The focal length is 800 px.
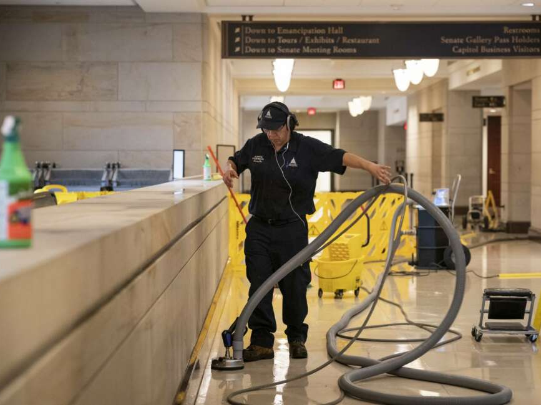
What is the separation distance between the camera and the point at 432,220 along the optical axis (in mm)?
10082

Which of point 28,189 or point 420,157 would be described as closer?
point 28,189

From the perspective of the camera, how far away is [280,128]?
524 cm

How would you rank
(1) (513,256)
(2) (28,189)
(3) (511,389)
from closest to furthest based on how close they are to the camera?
(2) (28,189)
(3) (511,389)
(1) (513,256)

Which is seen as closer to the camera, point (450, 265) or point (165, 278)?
point (165, 278)

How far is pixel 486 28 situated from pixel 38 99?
6720 millimetres

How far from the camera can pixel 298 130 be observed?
134ft

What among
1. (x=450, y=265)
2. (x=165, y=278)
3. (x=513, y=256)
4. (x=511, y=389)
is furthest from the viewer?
(x=513, y=256)

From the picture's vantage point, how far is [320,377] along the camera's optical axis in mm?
4987

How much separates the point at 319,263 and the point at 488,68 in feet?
37.6

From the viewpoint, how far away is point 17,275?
1512 mm

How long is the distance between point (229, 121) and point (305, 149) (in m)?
14.9

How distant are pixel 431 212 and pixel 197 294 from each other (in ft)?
5.65

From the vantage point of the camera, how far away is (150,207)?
3.66 m

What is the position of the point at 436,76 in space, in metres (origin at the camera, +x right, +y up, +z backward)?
(4.55, 3.47, -21.86)

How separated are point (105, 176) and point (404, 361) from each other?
7.80 m

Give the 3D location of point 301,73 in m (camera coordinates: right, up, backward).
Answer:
(0.79, 3.32, -20.48)

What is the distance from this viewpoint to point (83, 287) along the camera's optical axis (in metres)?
1.97

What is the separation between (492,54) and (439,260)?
3425 mm

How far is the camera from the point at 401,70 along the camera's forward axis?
15719 mm

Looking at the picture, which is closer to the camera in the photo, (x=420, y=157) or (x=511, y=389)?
(x=511, y=389)

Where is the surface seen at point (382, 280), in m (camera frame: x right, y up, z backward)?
(0.64, -0.45, -4.55)

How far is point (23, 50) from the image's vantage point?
39.0 feet
